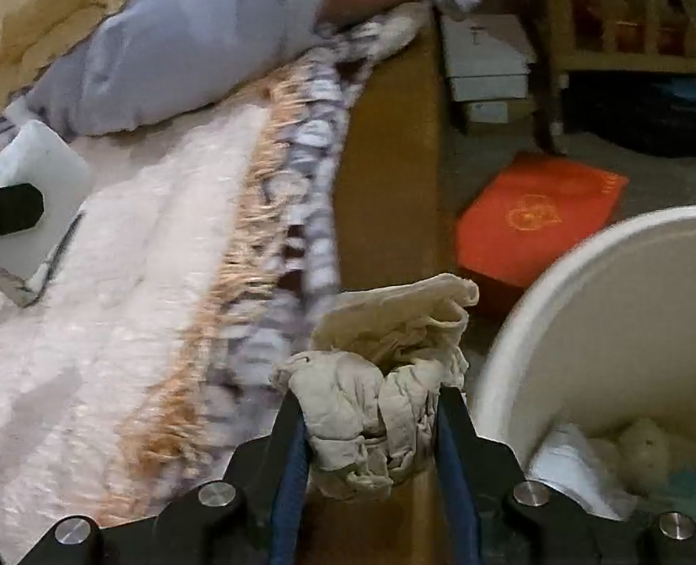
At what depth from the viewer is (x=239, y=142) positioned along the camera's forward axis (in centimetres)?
36.4

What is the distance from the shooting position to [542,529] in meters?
0.06

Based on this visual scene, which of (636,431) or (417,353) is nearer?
(417,353)

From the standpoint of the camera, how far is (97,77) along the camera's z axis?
1.342 feet

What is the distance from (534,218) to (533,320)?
1.891 ft

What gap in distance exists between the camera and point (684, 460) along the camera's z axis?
325 mm

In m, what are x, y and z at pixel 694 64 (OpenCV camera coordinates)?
(0.699, -0.445, 0.727)

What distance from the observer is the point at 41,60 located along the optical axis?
49.5 cm

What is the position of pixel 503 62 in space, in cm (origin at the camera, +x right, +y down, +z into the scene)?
(33.3, -47.5, 93.4)

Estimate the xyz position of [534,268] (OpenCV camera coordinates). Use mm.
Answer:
(270, -20, 671)

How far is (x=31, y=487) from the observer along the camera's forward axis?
200 mm

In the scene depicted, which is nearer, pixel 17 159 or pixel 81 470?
pixel 17 159

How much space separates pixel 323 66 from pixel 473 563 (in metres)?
0.40

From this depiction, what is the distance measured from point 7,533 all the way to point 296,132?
0.32 m

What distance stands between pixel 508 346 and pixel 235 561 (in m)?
0.16

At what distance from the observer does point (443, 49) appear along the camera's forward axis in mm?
1003

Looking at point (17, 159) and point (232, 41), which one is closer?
point (17, 159)

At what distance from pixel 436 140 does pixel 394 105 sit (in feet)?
0.21

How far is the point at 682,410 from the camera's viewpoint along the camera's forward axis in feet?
1.06

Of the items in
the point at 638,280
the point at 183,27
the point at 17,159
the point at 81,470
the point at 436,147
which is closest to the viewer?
the point at 17,159

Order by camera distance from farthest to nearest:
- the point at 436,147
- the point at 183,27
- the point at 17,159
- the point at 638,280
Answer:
the point at 183,27, the point at 436,147, the point at 638,280, the point at 17,159

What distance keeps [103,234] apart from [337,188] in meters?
0.21

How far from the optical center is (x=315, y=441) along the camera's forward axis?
0.11 metres
